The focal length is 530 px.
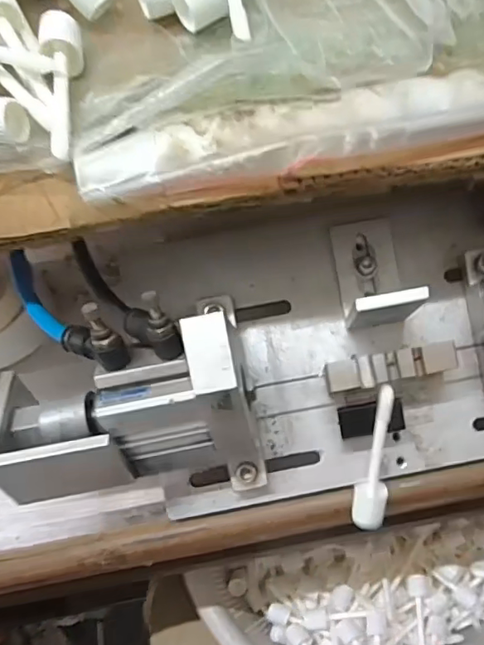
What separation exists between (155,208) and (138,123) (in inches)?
1.41

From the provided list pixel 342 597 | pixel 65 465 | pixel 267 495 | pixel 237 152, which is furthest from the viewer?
pixel 342 597

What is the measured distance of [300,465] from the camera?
0.978ft

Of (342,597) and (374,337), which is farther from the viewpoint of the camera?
(342,597)

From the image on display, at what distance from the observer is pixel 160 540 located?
305mm

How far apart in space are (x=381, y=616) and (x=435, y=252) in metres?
0.325

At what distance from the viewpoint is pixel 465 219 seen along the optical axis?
0.317m

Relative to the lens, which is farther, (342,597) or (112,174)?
(342,597)

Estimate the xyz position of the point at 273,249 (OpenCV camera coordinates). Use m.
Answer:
(0.024, -0.041, 0.338)

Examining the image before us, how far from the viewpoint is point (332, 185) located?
0.237m

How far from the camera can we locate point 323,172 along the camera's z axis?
0.231 m

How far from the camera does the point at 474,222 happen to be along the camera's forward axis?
315 mm

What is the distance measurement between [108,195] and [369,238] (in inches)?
5.77

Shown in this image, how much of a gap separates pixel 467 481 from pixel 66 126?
10.82 inches

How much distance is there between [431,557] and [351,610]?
0.091m

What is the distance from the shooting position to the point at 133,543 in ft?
1.006

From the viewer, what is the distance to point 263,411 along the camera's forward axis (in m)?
0.307

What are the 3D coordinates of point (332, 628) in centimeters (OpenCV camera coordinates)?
(8.4, 28.2, 43.5)

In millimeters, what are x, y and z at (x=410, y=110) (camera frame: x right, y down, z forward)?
(73, -85, 228)

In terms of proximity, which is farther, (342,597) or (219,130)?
(342,597)

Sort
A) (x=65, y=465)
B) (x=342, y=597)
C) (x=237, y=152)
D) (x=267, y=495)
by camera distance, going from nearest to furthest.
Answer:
1. (x=237, y=152)
2. (x=65, y=465)
3. (x=267, y=495)
4. (x=342, y=597)

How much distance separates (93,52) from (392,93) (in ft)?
0.491

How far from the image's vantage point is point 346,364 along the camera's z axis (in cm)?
27.2
